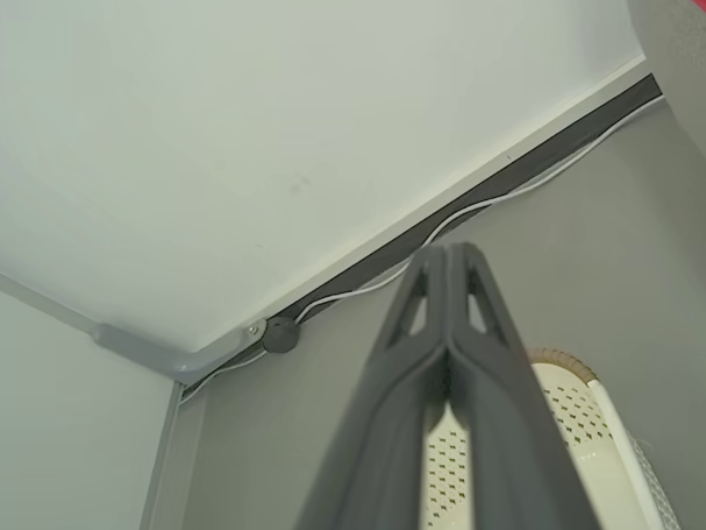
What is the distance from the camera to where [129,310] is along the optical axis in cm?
88.3

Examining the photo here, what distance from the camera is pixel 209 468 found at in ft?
2.840

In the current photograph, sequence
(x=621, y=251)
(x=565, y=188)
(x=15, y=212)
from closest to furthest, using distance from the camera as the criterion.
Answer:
(x=621, y=251) → (x=565, y=188) → (x=15, y=212)

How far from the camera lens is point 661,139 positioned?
580 mm

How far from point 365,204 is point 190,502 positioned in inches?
18.98

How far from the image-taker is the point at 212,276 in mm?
843

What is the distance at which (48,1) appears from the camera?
57.5 centimetres

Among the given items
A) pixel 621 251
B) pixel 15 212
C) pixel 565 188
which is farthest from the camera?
pixel 15 212

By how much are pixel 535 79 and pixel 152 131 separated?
44.1cm

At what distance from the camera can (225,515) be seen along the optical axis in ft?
2.593

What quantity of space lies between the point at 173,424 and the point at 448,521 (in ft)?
1.670

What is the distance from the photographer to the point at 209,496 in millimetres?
834

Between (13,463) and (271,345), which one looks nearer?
(13,463)

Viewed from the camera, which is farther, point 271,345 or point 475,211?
point 271,345

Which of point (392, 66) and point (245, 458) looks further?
point (245, 458)

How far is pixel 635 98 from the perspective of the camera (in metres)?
0.610

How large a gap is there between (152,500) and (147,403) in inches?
5.20

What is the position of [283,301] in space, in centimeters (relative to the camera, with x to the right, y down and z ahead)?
(-9.9, 5.1, 86.6)

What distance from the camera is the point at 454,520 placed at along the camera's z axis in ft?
1.703

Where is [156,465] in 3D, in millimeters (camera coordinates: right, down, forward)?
(-264, 270, 845)

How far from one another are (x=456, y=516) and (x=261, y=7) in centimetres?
51.7

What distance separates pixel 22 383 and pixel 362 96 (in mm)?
550

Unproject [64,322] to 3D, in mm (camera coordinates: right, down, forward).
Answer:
(-394, 76, 854)
